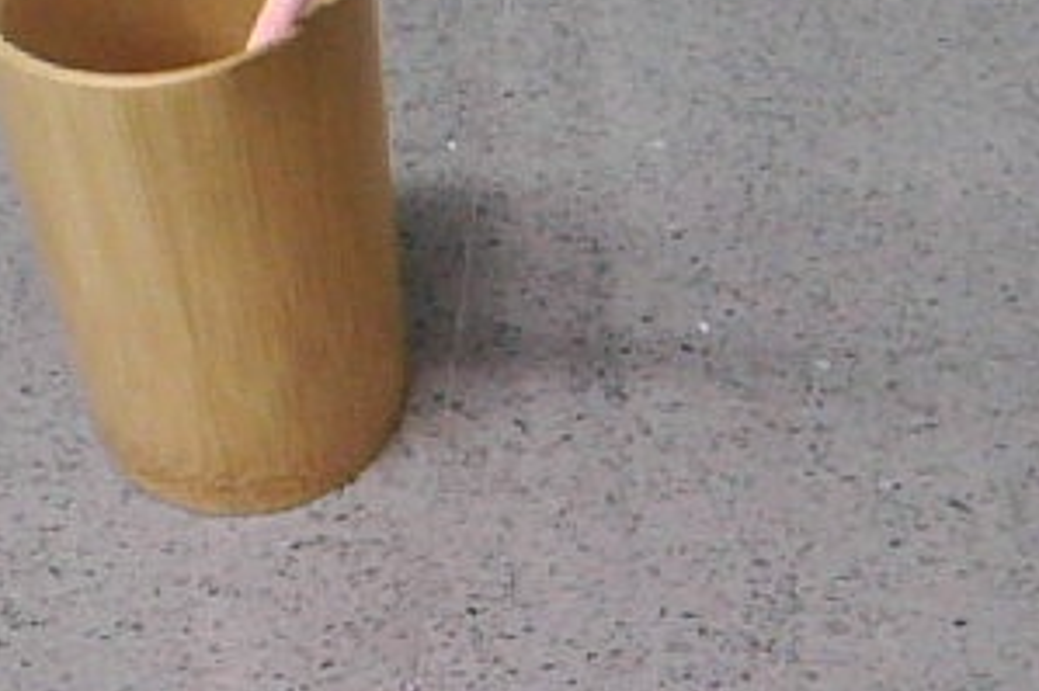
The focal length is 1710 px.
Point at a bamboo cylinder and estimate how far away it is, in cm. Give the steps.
Position in the image: (203, 178)
Edge pixels: (36, 230), (383, 119)
Apparent size = √((383 - 36)² + (230 - 119)²) = 364 px
True size ≈ 7.4 cm
Depth = focal length × true size / apparent size = 1710 × 7.4 / 364 = 34.8 cm
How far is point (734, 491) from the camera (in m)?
0.405
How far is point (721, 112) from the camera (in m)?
0.496
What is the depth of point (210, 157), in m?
0.319
